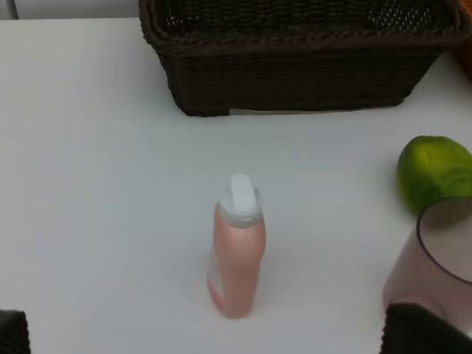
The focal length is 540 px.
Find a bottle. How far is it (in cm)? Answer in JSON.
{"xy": [238, 248], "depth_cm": 34.0}
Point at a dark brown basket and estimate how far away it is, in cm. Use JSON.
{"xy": [246, 41], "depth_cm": 45.1}
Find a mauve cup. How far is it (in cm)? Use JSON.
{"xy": [431, 275], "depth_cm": 33.4}
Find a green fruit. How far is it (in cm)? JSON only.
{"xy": [434, 165], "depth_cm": 43.6}
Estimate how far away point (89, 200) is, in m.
0.468
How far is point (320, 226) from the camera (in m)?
0.458
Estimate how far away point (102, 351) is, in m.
0.384
